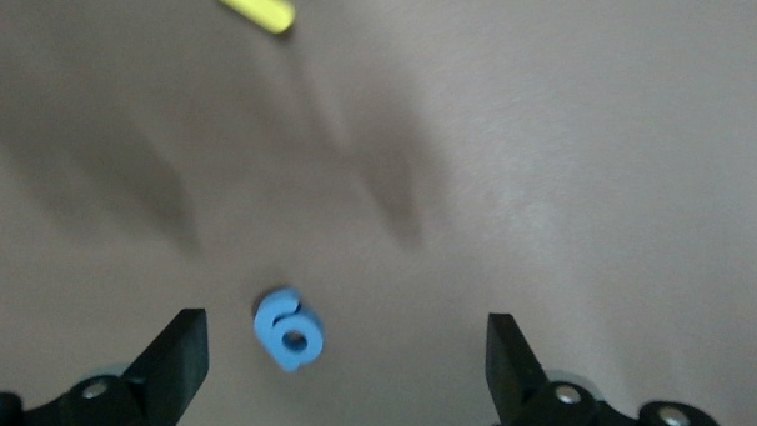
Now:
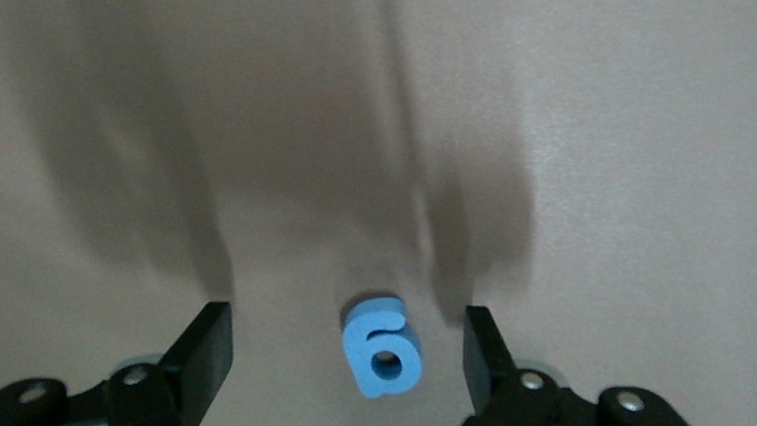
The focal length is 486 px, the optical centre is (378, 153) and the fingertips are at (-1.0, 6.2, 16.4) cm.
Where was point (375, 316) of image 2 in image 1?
[275, 305]
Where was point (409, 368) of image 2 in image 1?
[312, 341]
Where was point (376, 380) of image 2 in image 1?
[290, 356]
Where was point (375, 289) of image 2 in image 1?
[271, 284]
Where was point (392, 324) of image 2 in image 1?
[289, 308]
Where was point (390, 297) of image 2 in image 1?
[284, 289]
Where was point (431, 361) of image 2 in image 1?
[329, 331]
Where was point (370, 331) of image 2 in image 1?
[274, 317]
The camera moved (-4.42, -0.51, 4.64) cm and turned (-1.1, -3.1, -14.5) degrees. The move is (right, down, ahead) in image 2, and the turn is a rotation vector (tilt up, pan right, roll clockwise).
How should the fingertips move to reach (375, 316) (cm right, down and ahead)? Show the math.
In image 1: (275, 305)
Lens distortion: small
Without the rotation = (275, 305) rotated by (1.1, 3.1, 14.5) degrees = (270, 266)
Parallax in x = 270 − 375 = -105 px
Pixels from centre = 270 − 378 = -108 px
Depth = (focal length × move right − pixels from centre × move ahead) ÷ parallax = (486 × (-4.42) − (-108) × 4.64) ÷ (-105) = (-2148.12 − (-501.12)) ÷ (-105) = -1647 ÷ (-105) = 15.7 cm
Right of the camera = (x − centre x) × depth ÷ focal length = (375 − 378) × 15.7 ÷ 486 = -0.1 cm
Down from the camera = (y − centre y) × depth ÷ focal length = (316 − 153) × 15.7 ÷ 486 = 5.3 cm
Offset = (right, down, depth) − fingertips = (-0.1, 5.3, 15.7) − (-1.0, 6.2, 16.4) = (0.9, -0.9, -0.7) cm
Between the fingers? yes
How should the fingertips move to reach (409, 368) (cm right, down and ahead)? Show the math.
In image 1: (312, 341)
Lens distortion: small
Without the rotation = (312, 341) rotated by (1.1, 3.1, 14.5) degrees = (296, 310)
Parallax in x = 296 − 409 = -113 px
Pixels from centre = 296 − 378 = -82 px
Depth = (focal length × move right − pixels from centre × move ahead) ÷ parallax = (486 × (-4.42) − (-82) × 4.64) ÷ (-113) = (-2148.12 − (-380.48)) ÷ (-113) = -1767.64 ÷ (-113) = 15.6 cm
Right of the camera = (x − centre x) × depth ÷ focal length = (409 − 378) × 15.6 ÷ 486 = 1.0 cm
Down from the camera = (y − centre y) × depth ÷ focal length = (368 − 153) × 15.6 ÷ 486 = 6.9 cm
Offset = (right, down, depth) − fingertips = (1.0, 6.9, 15.6) − (-1.0, 6.2, 16.4) = (2.0, 0.7, -0.8) cm
Between the fingers? maybe
